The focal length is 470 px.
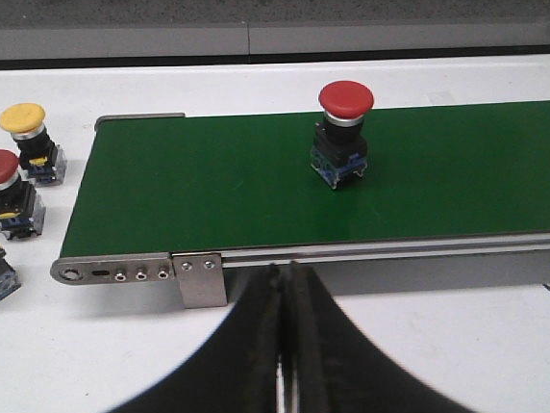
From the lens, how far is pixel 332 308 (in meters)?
0.094

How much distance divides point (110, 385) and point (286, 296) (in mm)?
275

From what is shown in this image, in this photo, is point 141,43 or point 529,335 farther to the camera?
point 141,43

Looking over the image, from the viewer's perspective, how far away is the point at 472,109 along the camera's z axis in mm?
430

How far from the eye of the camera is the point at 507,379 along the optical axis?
0.338m

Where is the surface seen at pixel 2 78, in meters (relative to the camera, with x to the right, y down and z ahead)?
(-0.330, -0.155, 0.577)

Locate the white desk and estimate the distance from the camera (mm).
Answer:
(32, 289), 388 mm

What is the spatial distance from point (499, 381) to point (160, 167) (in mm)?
298

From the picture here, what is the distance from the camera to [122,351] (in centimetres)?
35.3

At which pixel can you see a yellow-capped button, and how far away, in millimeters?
(27,136), 417 millimeters

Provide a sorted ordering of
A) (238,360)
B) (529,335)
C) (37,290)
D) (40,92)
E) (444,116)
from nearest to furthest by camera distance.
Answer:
(238,360) → (529,335) → (37,290) → (444,116) → (40,92)

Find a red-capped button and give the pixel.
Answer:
(3, 187)

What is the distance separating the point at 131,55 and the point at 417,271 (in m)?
0.436

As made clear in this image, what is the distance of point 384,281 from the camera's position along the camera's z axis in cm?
39.1

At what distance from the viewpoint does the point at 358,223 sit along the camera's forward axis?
341 millimetres

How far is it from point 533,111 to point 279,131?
0.234m

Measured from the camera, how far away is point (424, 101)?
21.78 inches

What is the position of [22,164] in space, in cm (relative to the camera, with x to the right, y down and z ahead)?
(-23.0, -3.9, 43.7)

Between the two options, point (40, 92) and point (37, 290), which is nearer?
point (37, 290)

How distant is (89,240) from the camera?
33.2cm
